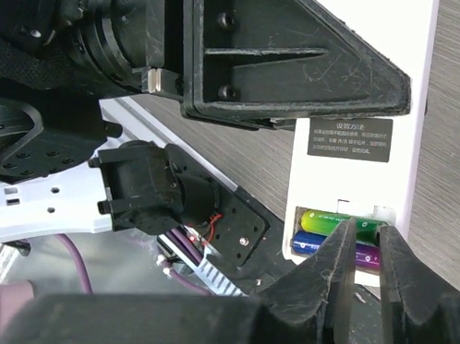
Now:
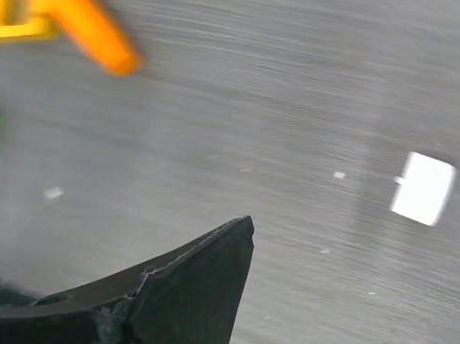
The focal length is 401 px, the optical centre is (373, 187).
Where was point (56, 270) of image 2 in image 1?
hidden
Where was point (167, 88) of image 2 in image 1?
[433, 92]
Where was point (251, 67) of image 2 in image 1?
out of view
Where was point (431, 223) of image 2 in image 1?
out of view
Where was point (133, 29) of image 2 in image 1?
hidden
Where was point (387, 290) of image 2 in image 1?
out of view
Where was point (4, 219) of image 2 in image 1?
[269, 150]
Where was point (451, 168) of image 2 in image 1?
out of view
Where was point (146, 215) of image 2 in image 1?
hidden
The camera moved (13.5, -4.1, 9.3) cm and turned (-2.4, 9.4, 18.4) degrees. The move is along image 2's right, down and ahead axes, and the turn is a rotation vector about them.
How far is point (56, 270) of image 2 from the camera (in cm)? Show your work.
Same point in image 1: hidden, so can't triangulate
Depth ≈ 37.2 cm
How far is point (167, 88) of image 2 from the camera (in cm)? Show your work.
Same point in image 1: (433, 92)
Lens distortion: small
With the camera's turn undone = (433, 92) rotated by (2.4, -9.4, -18.4) degrees = (332, 71)
Parallax in x = 332 − 167 = 165 px
Pixels from centre = 332 − 373 = -41 px
Depth = (focal length × move right − pixels from centre × move ahead) / parallax = (401 × 13.5 − (-41) × 9.3) / 165 = (5413.5 − (-381.3)) / 165 = 5794.8 / 165 = 35.1 cm
